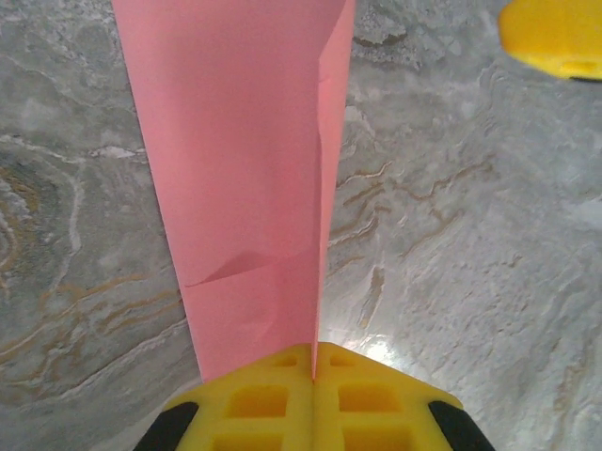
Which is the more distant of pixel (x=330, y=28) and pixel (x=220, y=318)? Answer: pixel (x=330, y=28)
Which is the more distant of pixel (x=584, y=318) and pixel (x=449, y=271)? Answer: pixel (x=584, y=318)
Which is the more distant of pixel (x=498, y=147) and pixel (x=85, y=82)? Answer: pixel (x=498, y=147)
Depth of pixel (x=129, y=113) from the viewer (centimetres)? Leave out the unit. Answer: 11.1
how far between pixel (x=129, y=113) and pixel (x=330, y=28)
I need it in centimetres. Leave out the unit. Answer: 9.2
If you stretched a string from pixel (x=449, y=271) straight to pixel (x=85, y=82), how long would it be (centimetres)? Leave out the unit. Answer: 15.0
